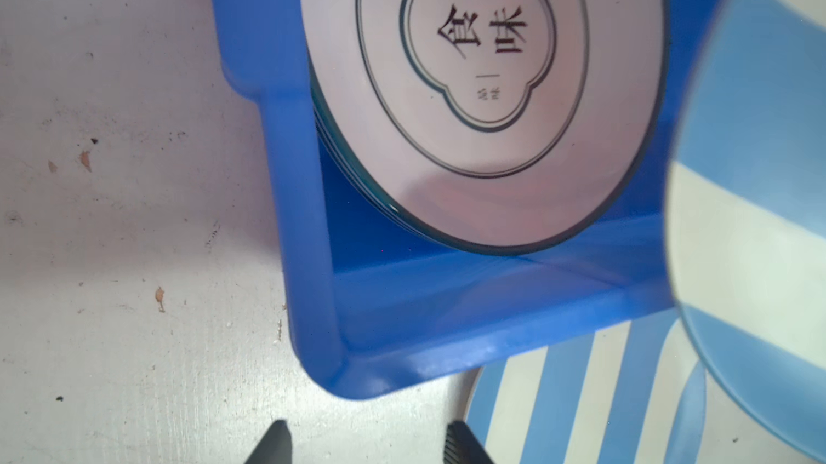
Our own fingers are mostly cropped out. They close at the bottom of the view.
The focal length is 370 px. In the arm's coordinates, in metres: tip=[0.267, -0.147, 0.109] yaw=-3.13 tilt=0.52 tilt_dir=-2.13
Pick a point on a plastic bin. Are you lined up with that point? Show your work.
Plastic bin: pixel (404, 331)
Going straight down, the gripper lands at: (307, 335)
Error right in the image ≈ 0.015 m
Error up in the image ≈ 0.024 m
Image right, in the arm's axes = (cos(yaw), sin(yaw)) = (cos(-3.13), sin(-3.13)) = (-1.000, -0.012)
Image up, in the arm's axes = (-sin(yaw), cos(yaw)) = (0.012, -1.000)
Move = error right × image right + error up × image up = 0.015 × (-1.000, -0.012) + 0.024 × (0.012, -1.000) = (-0.015, -0.024) m
New position = tip + move = (0.267, -0.147) + (-0.015, -0.024) = (0.252, -0.171) m
Length of the move = √((-0.015)² + (-0.024)²) = 0.028 m
Lined up (within 0.02 m)? 0.028 ≥ 0.02, so no
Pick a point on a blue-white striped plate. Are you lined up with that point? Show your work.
Blue-white striped plate: pixel (780, 173)
Going straight down, the gripper lands at: (307, 335)
Error right in the image ≈ 0.095 m
Error up in the image ≈ 0.064 m
Image right, in the arm's axes = (cos(yaw), sin(yaw)) = (cos(-3.13), sin(-3.13)) = (-1.000, -0.012)
Image up, in the arm's axes = (-sin(yaw), cos(yaw)) = (0.012, -1.000)
Move = error right × image right + error up × image up = 0.095 × (-1.000, -0.012) + 0.064 × (0.012, -1.000) = (-0.094, -0.065) m
New position = tip + move = (0.267, -0.147) + (-0.094, -0.065) = (0.173, -0.212) m
Length of the move = √((-0.094)² + (-0.065)²) = 0.114 m
Lined up (within 0.02 m)? 0.114 ≥ 0.02, so no
